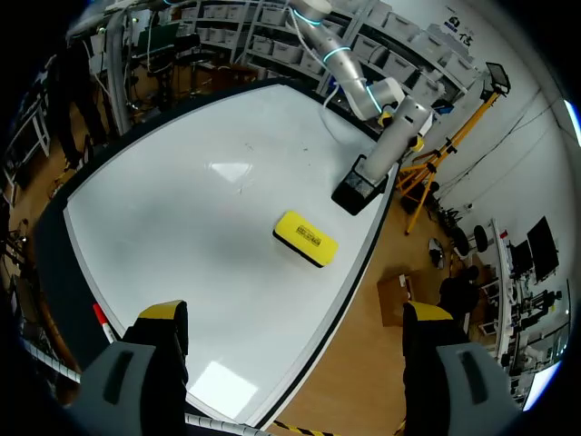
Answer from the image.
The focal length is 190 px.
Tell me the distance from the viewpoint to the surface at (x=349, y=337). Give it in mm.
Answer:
That's 1021 millimeters.
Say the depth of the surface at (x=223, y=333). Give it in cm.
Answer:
23 centimeters from the camera.
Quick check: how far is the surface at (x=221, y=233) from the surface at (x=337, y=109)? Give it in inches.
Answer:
Looks like 27 inches.
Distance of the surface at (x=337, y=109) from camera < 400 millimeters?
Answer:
No
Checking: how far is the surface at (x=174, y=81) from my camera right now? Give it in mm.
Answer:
Around 1106 millimeters.
